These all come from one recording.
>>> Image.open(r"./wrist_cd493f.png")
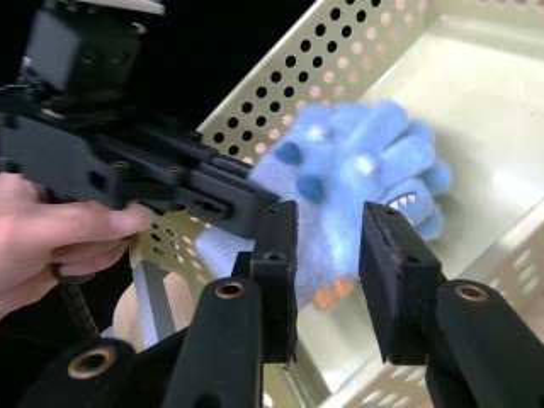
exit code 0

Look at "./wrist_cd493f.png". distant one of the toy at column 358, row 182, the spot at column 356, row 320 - the spot at column 356, row 320
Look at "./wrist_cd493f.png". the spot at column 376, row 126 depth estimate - 0.191 meters
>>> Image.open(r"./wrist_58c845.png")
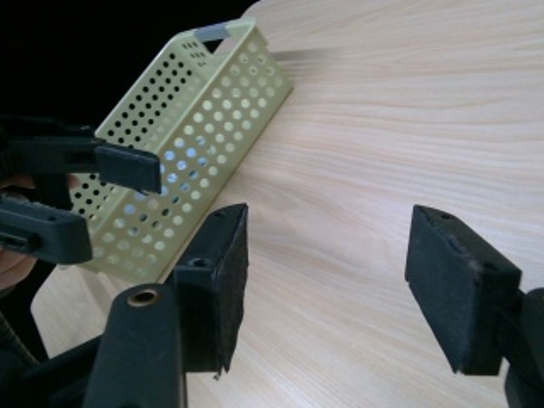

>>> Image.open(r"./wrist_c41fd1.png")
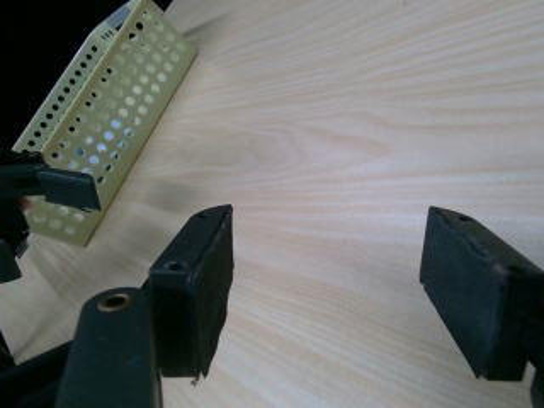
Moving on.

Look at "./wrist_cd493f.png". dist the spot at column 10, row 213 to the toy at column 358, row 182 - 0.167 meters
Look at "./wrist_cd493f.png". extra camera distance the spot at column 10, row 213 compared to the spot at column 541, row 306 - 0.024 meters
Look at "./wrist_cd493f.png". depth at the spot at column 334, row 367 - 0.209 meters
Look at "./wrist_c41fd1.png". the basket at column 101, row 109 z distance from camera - 0.392 meters
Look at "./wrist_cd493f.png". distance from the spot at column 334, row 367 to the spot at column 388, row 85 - 0.210 meters
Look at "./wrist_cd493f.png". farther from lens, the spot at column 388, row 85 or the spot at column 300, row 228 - the spot at column 388, row 85
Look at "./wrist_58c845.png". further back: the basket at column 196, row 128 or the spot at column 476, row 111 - the basket at column 196, row 128
